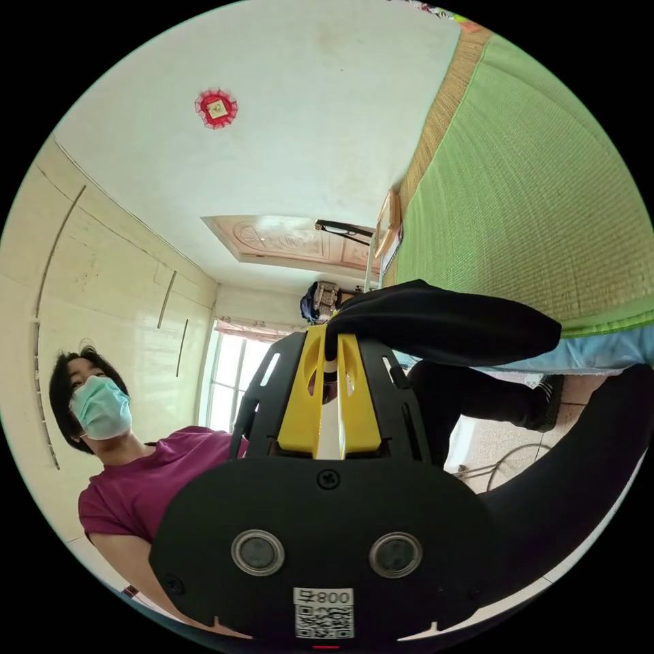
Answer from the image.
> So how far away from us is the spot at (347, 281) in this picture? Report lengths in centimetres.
Estimated at 292.7 centimetres.
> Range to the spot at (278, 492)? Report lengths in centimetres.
4.0 centimetres or so.
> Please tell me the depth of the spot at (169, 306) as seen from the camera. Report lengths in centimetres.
Somewhere near 267.8 centimetres.
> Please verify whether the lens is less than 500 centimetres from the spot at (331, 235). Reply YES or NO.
YES
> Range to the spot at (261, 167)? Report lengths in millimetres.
I'd say 1072 millimetres.
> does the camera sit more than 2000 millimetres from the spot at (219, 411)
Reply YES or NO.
YES
